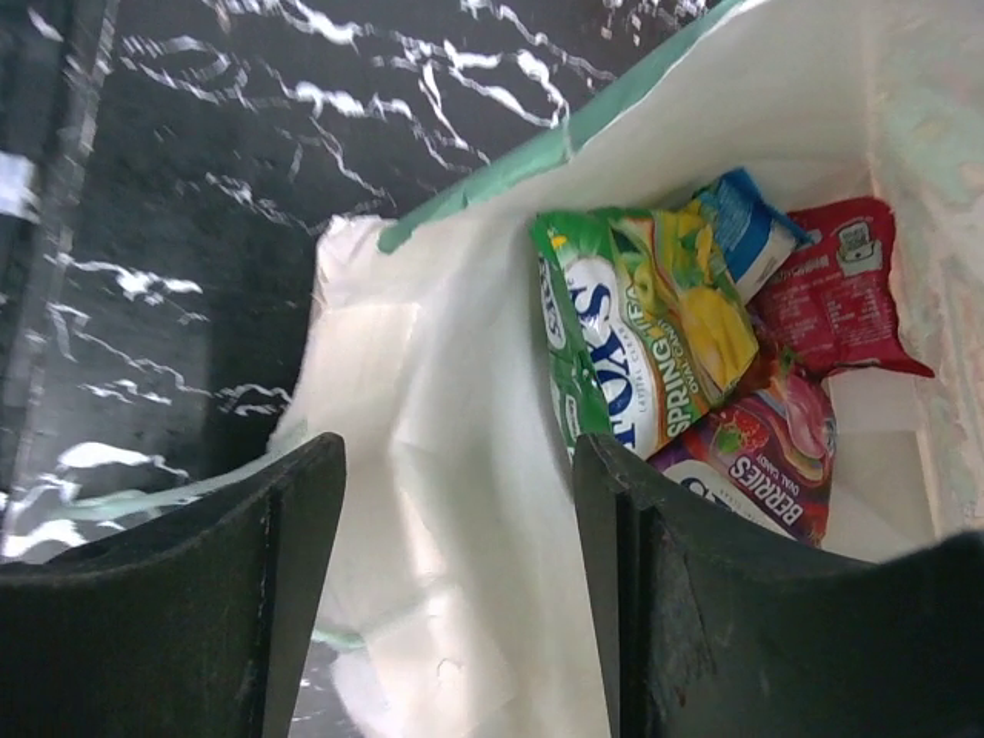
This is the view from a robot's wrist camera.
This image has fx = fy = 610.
Q: To slide the blue packet seen at [749, 220] away from the centre of the photo, which side of it should I push, right or left?
A: Left
Q: Reading the photo right to left like a line of Arabic text, do you come to the blue packet seen at [749, 220] before or after the photo's centre?
A: Before
